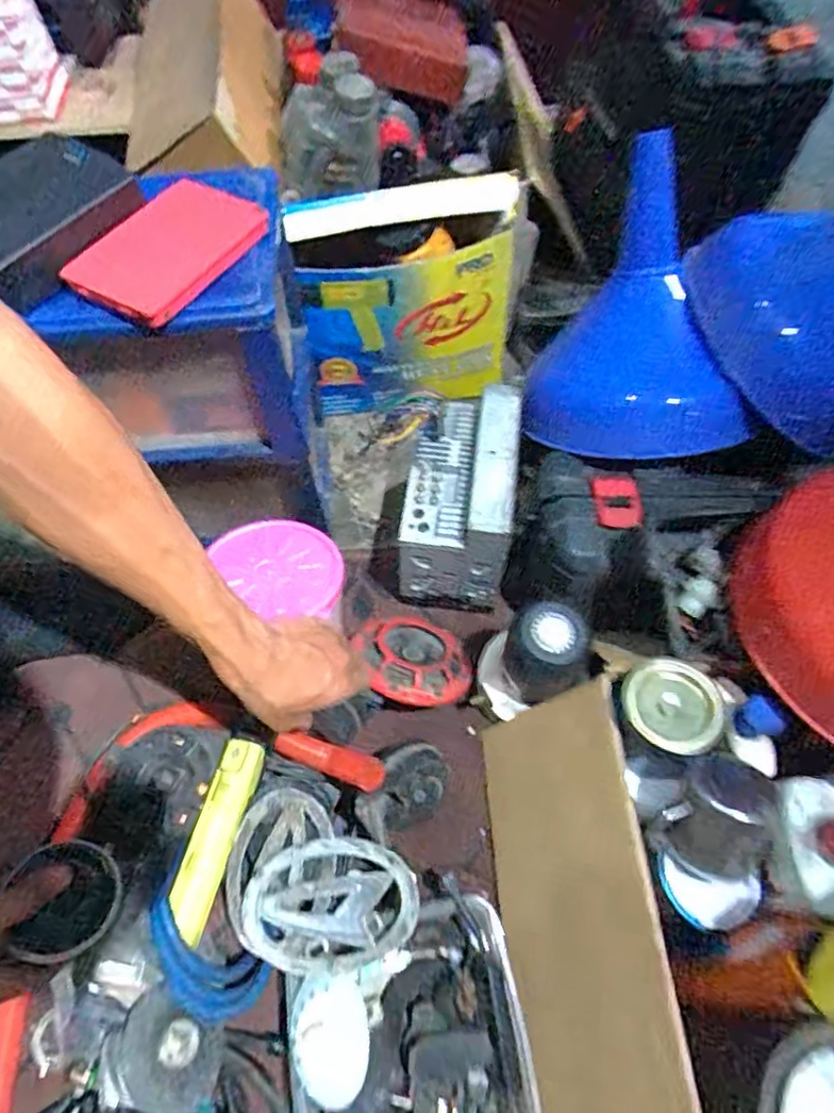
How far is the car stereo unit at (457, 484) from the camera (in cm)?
65.1
